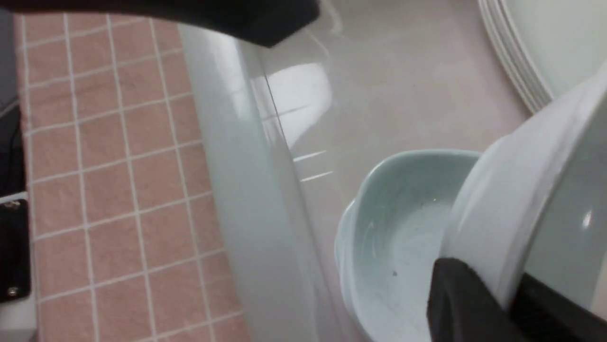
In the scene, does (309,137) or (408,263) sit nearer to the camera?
(408,263)

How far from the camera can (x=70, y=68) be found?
0.372 metres

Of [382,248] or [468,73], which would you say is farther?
[468,73]

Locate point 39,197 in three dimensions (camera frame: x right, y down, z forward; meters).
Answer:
(-0.209, 0.015, 0.332)

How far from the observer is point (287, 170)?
0.332m

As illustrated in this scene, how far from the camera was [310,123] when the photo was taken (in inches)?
13.64

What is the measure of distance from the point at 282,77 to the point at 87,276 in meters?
0.213

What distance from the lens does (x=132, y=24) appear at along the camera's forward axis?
0.383 meters

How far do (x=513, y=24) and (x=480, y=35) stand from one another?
0.062m

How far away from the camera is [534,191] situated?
3.93 inches

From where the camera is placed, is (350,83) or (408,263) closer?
(408,263)

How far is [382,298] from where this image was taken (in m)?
0.243

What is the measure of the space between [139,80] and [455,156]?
0.878 ft

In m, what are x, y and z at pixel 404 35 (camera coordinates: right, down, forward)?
(0.080, -0.124, 0.373)

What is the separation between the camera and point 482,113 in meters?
0.343

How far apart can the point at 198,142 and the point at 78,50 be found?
144 mm

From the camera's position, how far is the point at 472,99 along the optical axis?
0.347 meters

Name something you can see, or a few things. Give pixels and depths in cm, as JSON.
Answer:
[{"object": "dish", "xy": [521, 204], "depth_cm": 10.2}]
